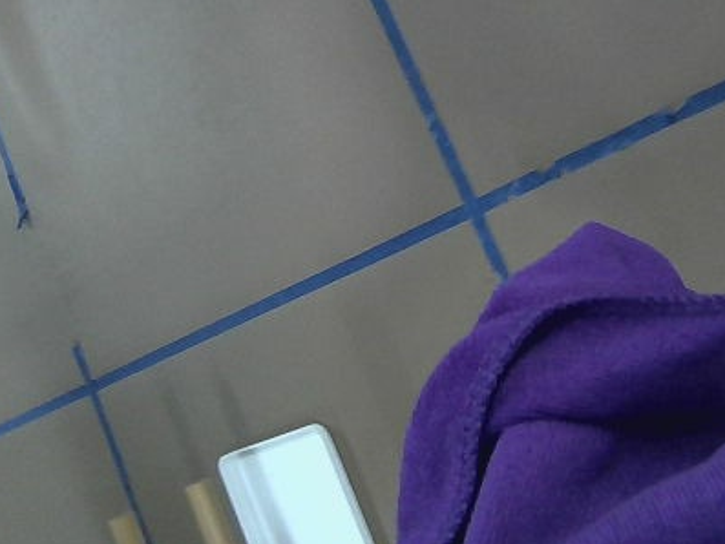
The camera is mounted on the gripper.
1. What is the depth value of pixel 210,132, in cm? Answer in a sentence.
The estimated depth of pixel 210,132 from the camera is 61.2 centimeters.
2. depth of pixel 703,256
I need it in cm. Answer in a sentence.
The camera is separated from pixel 703,256 by 43.7 centimeters.
3. Where along the depth axis is pixel 344,415, counting from the camera, in cm? Answer in a sentence.
The estimated depth of pixel 344,415 from the camera is 59.0 centimeters.
